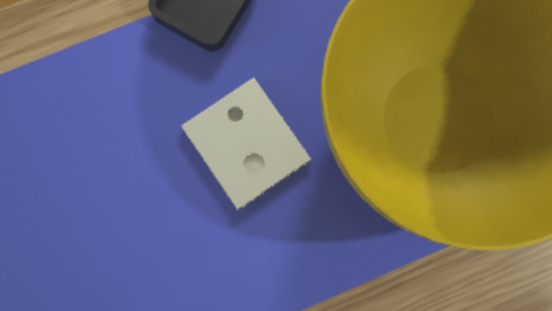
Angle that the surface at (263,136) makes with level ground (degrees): 0
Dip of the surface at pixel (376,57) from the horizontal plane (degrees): 42
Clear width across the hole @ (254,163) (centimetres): 1.6
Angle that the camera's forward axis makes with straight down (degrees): 8
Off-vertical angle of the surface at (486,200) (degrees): 47
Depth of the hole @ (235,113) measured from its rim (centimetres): 0.7
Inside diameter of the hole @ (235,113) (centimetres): 1.2
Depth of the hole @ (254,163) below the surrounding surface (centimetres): 0.3
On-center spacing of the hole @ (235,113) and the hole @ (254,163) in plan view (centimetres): 4.2
